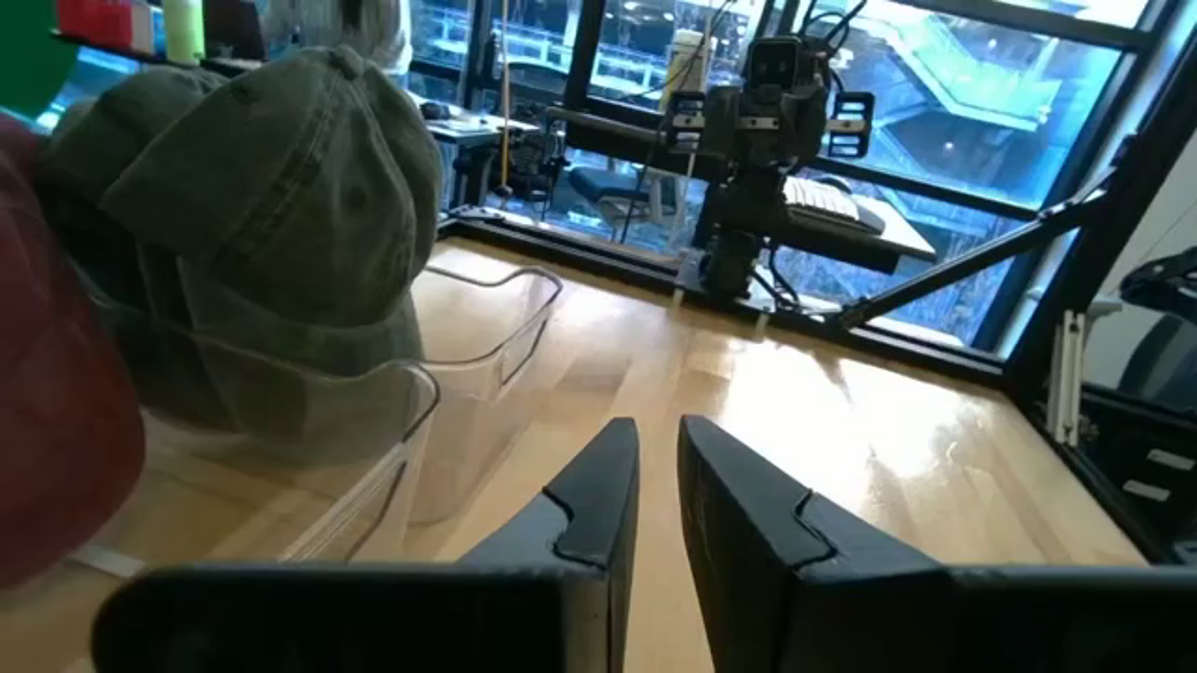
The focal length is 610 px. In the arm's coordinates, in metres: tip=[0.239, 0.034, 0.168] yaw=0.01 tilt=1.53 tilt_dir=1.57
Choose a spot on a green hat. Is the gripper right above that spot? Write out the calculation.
Green hat: at (262, 223)
Going straight down, the gripper lands: below the image
Offset right in the image ≈ -0.165 m
Offset up in the image ≈ 0.184 m
Image right, in the arm's axes = (cos(yaw), sin(yaw)) = (cos(0.01), sin(0.01)) = (1.000, 0.010)
Image up, in the arm's axes = (-sin(yaw), cos(yaw)) = (-0.010, 1.000)
Move = offset right · image right + offset up · image up = -0.165 · (1.000, 0.010) + 0.184 · (-0.010, 1.000) = (-0.167, 0.182) m
New position = tip + move = (0.239, 0.034) + (-0.167, 0.182) = (0.072, 0.216) m
Length of the move = √((-0.167)² + 0.182²) = 0.247 m
Lined up (within 0.02 m)? 0.247 ≥ 0.02, so no
